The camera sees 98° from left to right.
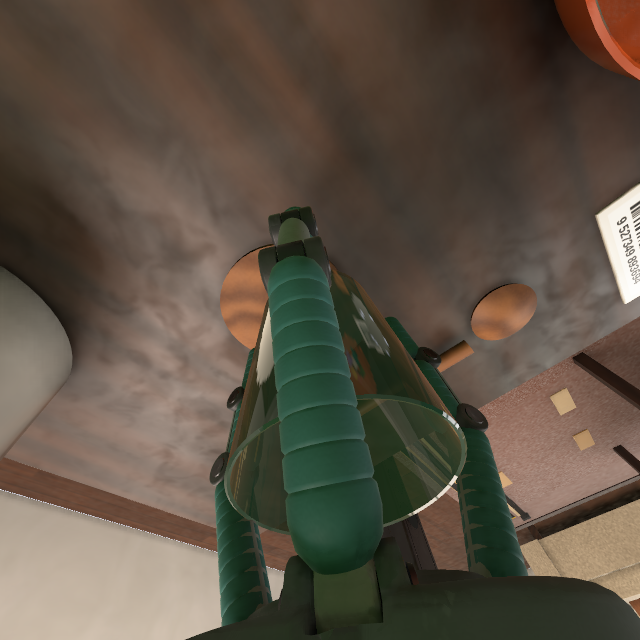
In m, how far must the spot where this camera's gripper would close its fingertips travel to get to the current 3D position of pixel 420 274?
0.10

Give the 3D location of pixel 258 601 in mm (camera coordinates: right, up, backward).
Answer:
(-19, -87, -85)

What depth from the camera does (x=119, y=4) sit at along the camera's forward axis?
131mm

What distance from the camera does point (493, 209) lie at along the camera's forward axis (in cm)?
20.0

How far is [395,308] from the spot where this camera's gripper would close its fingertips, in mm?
88

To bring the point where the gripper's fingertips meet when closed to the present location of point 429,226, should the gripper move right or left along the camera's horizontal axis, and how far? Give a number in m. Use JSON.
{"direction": "right", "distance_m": 0.081}

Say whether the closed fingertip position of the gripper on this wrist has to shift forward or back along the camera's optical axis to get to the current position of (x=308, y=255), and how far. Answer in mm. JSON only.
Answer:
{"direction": "back", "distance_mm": 105}

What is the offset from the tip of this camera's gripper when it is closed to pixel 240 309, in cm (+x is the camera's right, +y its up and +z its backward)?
(-6.1, 0.4, -3.8)

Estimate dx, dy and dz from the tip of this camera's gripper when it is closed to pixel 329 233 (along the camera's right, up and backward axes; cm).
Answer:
(0.8, 5.8, -2.0)

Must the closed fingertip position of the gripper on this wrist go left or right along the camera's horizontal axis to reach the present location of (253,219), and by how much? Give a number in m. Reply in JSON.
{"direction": "left", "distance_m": 0.044}

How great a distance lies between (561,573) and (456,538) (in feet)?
2.63

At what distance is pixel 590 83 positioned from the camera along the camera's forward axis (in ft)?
0.55

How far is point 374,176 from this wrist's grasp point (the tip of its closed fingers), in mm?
97

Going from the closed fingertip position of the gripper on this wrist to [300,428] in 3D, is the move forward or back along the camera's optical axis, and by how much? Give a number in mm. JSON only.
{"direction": "back", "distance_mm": 129}

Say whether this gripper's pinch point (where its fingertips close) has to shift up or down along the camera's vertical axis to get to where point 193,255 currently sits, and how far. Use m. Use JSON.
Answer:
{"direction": "up", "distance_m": 0.042}

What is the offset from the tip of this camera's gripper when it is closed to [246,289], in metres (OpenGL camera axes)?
(-0.054, 0.019, -0.030)

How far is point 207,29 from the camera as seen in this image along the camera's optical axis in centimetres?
13.8

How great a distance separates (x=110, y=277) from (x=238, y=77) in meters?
0.15

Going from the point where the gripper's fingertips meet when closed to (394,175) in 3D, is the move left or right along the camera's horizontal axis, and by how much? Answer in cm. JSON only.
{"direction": "right", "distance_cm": 5.0}

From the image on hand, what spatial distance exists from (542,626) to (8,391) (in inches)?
9.87
